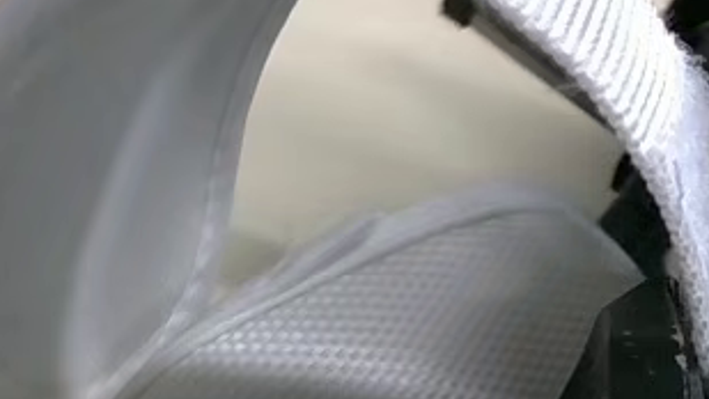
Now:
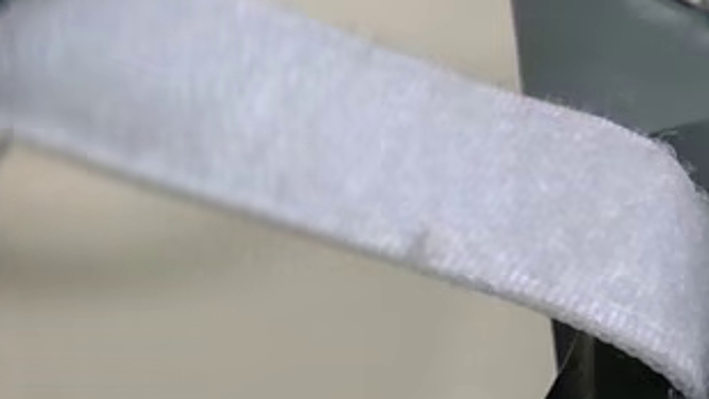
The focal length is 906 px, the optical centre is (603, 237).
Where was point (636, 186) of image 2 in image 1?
moved
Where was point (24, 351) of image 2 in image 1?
out of view
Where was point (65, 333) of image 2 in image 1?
out of view
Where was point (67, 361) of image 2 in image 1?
out of view
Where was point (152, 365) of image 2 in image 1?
out of view
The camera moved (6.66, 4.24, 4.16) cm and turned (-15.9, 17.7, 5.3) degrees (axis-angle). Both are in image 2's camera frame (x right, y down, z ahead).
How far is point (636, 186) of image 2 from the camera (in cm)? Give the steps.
Match in image 1: it moved, so can't triangulate
Depth: about 7.5 cm
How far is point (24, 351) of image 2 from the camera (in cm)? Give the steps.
Match in image 1: out of view, so can't triangulate
Depth: about 11.3 cm
